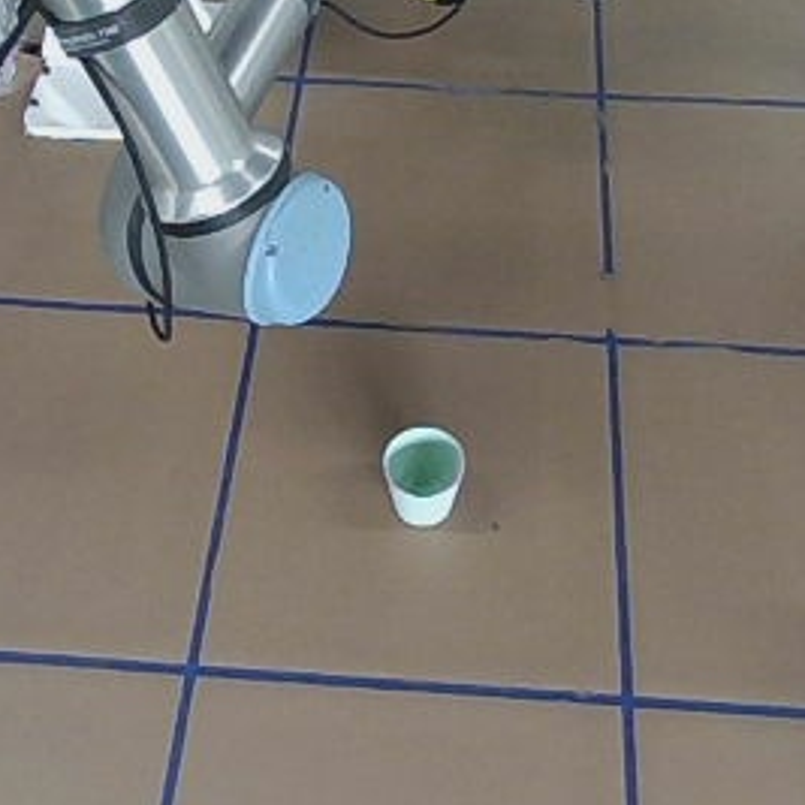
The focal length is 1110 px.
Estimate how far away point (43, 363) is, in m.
1.223
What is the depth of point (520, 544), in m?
1.096
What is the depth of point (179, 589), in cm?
106.5
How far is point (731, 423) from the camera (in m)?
1.176
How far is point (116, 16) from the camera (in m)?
0.707
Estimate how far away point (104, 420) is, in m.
1.174
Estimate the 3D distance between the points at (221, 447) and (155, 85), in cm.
48.4
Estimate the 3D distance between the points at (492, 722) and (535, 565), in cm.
15.8
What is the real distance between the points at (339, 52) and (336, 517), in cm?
70.0
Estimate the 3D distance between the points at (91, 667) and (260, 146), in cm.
51.9
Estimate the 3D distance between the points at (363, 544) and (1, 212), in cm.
62.6
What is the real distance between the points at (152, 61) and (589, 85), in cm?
84.9
